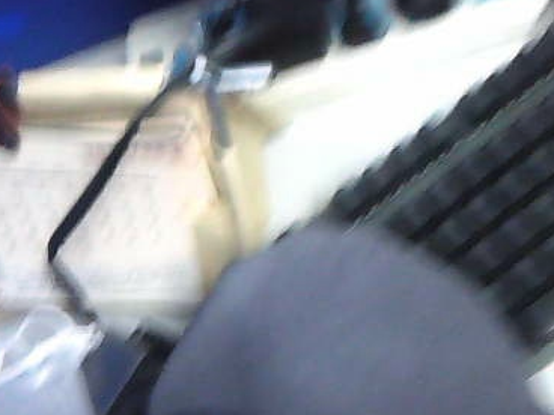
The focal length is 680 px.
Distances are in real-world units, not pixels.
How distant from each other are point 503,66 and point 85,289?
26.2cm

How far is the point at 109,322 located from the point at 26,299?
0.175ft

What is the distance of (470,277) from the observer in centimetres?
34.0

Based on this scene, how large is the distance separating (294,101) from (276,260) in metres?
0.165

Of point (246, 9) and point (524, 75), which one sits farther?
point (524, 75)

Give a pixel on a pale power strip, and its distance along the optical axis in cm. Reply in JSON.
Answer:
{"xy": [392, 12], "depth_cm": 42.0}

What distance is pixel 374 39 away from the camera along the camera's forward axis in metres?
0.418

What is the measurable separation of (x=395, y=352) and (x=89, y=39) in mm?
330

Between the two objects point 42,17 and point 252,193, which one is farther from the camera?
point 42,17

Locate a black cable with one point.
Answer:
[94, 188]

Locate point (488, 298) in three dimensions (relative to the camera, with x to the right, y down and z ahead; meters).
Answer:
(0.103, 0.044, 0.333)

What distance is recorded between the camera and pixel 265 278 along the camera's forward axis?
27.5 centimetres

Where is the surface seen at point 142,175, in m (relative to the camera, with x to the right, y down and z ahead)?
(-0.064, -0.016, 0.327)

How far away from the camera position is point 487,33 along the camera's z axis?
402mm

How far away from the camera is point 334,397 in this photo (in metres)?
0.257

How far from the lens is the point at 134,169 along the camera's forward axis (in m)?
0.326

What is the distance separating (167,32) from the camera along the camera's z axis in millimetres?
461

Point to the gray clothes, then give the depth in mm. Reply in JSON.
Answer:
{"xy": [392, 406], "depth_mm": 259}

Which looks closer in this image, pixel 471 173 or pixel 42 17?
pixel 471 173

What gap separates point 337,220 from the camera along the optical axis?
1.211 ft
